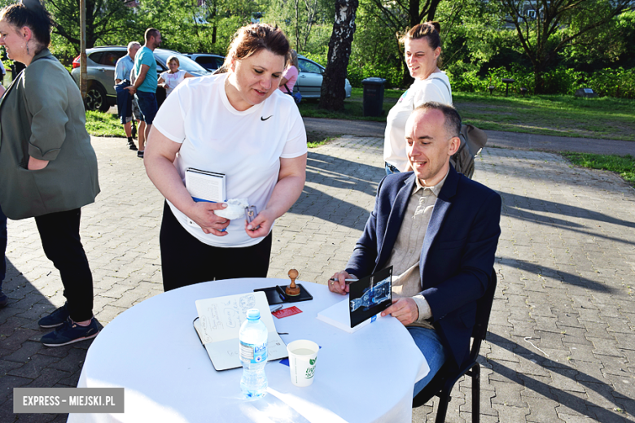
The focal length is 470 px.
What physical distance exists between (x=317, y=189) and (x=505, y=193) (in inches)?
115

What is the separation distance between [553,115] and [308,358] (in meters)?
18.1

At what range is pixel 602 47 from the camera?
25.8 m

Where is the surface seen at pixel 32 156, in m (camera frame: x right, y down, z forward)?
(-1.66, -0.32, 2.76)

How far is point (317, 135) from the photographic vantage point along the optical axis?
11477mm

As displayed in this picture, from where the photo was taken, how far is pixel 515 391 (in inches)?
114

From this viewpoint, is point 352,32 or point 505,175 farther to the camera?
point 352,32

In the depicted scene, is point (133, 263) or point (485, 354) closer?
point (485, 354)

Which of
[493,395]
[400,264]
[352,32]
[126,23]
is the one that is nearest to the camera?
[400,264]

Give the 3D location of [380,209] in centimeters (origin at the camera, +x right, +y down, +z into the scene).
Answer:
(33, -1, 251)

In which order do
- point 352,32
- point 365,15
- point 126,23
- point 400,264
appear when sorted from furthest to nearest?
point 365,15, point 126,23, point 352,32, point 400,264

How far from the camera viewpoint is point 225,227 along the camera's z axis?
222 centimetres

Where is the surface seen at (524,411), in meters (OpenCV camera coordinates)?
(1.19, 1.15, 2.72)

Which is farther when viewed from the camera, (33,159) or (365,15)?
(365,15)

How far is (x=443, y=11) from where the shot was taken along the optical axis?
25.5 m

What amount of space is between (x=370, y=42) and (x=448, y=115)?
2636 cm

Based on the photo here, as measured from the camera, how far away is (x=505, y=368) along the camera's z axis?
3139 millimetres

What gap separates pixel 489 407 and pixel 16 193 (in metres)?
3.08

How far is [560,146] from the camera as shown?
1134cm

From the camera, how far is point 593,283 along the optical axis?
4.43 metres

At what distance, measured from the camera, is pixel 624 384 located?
2982mm

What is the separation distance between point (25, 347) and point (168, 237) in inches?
59.9

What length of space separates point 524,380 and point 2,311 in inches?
147
